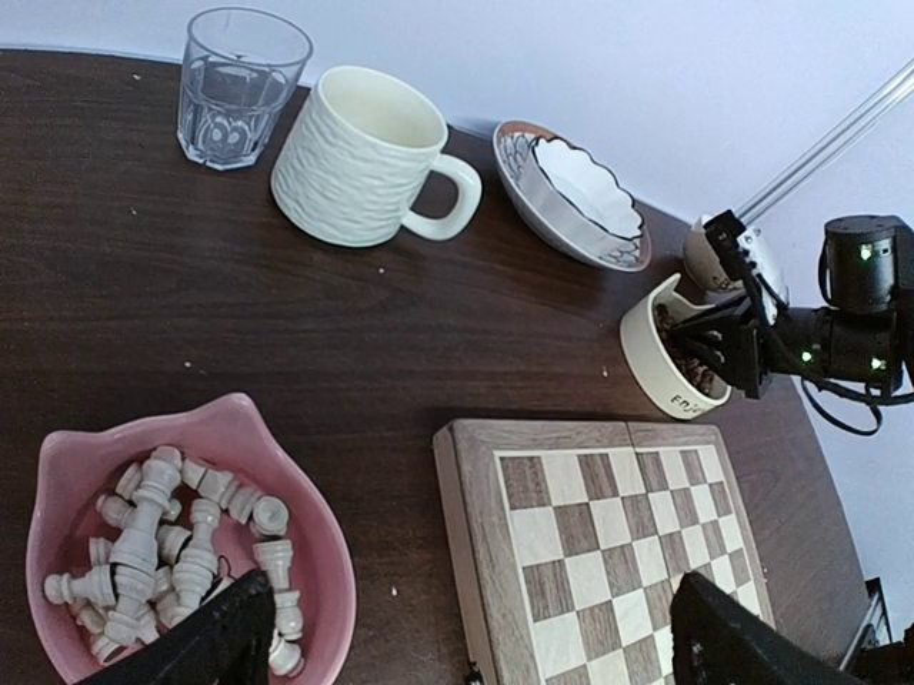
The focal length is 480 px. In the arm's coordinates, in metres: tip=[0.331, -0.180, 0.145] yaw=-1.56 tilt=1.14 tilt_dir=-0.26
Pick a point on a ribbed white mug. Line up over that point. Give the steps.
Ribbed white mug: at (363, 146)
Spot straight below the gripper: (346, 626)
Error right in the picture: about -0.045 m, ignoring height (the point only appears right of the landing spot because of the viewpoint)
Error up in the picture: about 0.224 m
Picture right, in the arm's axes = (cos(yaw), sin(yaw)) = (cos(-1.56), sin(-1.56)) = (0.011, -1.000)
Picture up, in the arm's axes = (-sin(yaw), cos(yaw)) = (1.000, 0.011)
Move = error right * picture right + error up * picture up = -0.045 * (0.011, -1.000) + 0.224 * (1.000, 0.011) = (0.224, 0.047) m
Goal = tip + move = (0.331, -0.180) + (0.224, 0.047) = (0.555, -0.133) m
Length of the move = sqrt(0.224^2 + 0.047^2) = 0.229 m
Lined up before the move (within 0.02 m)? 0.229 >= 0.02, so no
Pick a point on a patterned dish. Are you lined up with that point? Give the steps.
Patterned dish: at (579, 236)
Spot straight below the gripper: (346, 626)
Error right in the picture: about 0.156 m
Error up in the picture: about 0.317 m
Picture right, in the arm's axes = (cos(yaw), sin(yaw)) = (cos(-1.56), sin(-1.56)) = (0.011, -1.000)
Picture up, in the arm's axes = (-sin(yaw), cos(yaw)) = (1.000, 0.011)
Move = error right * picture right + error up * picture up = 0.156 * (0.011, -1.000) + 0.317 * (1.000, 0.011) = (0.319, -0.153) m
Goal = tip + move = (0.331, -0.180) + (0.319, -0.153) = (0.650, -0.333) m
Length of the move = sqrt(0.319^2 + (-0.153)^2) = 0.354 m
Lined up (within 0.02 m)? 0.354 >= 0.02, so no
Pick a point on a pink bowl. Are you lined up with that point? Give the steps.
Pink bowl: at (223, 434)
Spot straight below the gripper: (346, 626)
Error right in the picture: about -0.061 m
Error up in the picture: about 0.063 m
Picture right, in the arm's axes = (cos(yaw), sin(yaw)) = (cos(-1.56), sin(-1.56)) = (0.011, -1.000)
Picture up, in the arm's axes = (-sin(yaw), cos(yaw)) = (1.000, 0.011)
Move = error right * picture right + error up * picture up = -0.061 * (0.011, -1.000) + 0.063 * (1.000, 0.011) = (0.062, 0.062) m
Goal = tip + move = (0.331, -0.180) + (0.062, 0.062) = (0.393, -0.118) m
Length of the move = sqrt(0.062^2 + 0.062^2) = 0.088 m
Lined up (within 0.02 m)? 0.088 >= 0.02, so no
